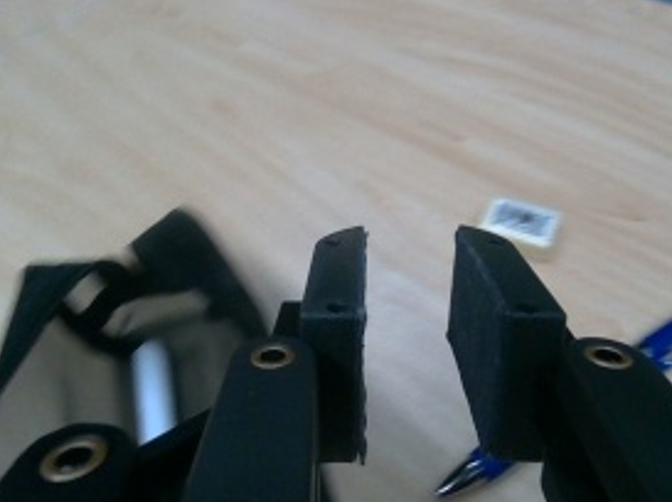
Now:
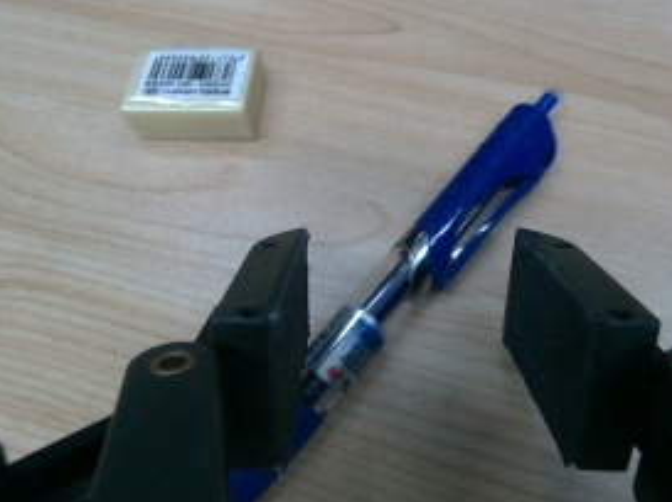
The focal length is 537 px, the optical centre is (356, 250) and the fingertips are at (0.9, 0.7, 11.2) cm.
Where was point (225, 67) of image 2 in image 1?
[542, 219]
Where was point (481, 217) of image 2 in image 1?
out of view
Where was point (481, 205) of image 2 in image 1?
out of view
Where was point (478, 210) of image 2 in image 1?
out of view
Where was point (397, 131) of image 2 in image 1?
[634, 283]
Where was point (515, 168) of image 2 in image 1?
out of view
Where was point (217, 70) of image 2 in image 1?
[537, 220]
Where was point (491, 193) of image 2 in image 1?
out of view
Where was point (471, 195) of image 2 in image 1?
out of view
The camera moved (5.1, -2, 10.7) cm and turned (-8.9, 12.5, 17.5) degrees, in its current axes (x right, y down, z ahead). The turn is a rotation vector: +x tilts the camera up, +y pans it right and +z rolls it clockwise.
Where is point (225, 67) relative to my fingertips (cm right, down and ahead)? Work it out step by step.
Same point in image 1: (542, 219)
Lens distortion: small
Corrected for the turn = (542, 219) rotated by (8.9, -12.5, -17.5) degrees = (393, 102)
Disparity in x = 393 - 225 = 168 px
Pixels from centre = 393 - 356 = 37 px
Depth = (focal length * move right - pixels from centre * move ahead) / disparity = (537 * 5.1 - 37 * 10.7) / 168 = (2738.7 - 395.9) / 168 = 2342.8 / 168 = 13.9 cm
Right of the camera = (x - centre x) * depth / focal length = (225 - 356) * 13.9 / 537 = -3.4 cm
Down from the camera = (y - centre y) * depth / focal length = (67 - 250) * 13.9 / 537 = -4.7 cm
Offset = (right, down, depth) - fingertips = (-3.4, -4.7, 13.9) - (0.9, 0.7, 11.2) = (-4.3, -5.4, 2.7) cm
Between the fingers? no
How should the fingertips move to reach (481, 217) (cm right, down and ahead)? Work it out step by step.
Same point in image 1: out of view, so can't triangulate
Estimated depth ~ 11.8 cm
Right of the camera = (x - centre x) * depth / focal length = (481 - 356) * 11.8 / 537 = 2.7 cm
Down from the camera = (y - centre y) * depth / focal length = (217 - 250) * 11.8 / 537 = -0.7 cm
Offset = (right, down, depth) - fingertips = (2.7, -0.7, 11.8) - (0.9, 0.7, 11.2) = (1.8, -1.4, 0.6) cm
Between the fingers? maybe
